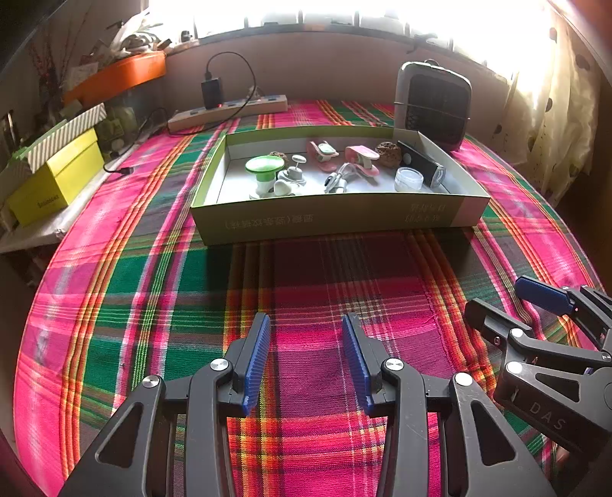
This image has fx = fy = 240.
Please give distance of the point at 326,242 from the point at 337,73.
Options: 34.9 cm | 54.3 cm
54.3 cm
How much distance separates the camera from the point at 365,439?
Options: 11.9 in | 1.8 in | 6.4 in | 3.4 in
3.4 in
